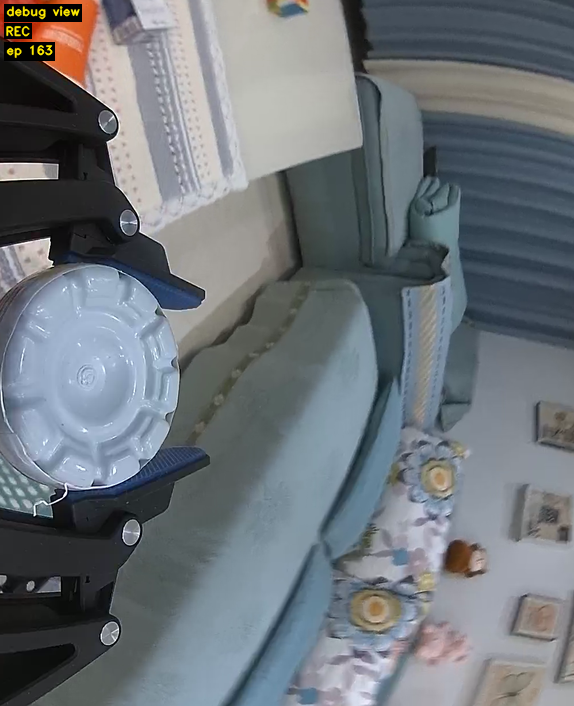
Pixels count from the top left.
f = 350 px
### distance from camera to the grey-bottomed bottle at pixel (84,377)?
0.073 m.

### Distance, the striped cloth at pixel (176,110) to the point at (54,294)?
0.381 m.

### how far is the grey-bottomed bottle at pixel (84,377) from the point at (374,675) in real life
1.187 m.

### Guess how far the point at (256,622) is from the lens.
0.621 m.

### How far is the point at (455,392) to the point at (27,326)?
1.942 m.

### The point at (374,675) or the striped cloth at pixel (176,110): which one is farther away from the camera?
The point at (374,675).

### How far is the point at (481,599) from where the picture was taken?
1.006 m.

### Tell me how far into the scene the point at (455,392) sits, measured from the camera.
1.738 m.

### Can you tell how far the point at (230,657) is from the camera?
0.535 m.

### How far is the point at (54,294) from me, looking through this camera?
0.066 m.

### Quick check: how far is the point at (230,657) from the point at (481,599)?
1.081 m.

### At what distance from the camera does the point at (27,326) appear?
0.062 m.

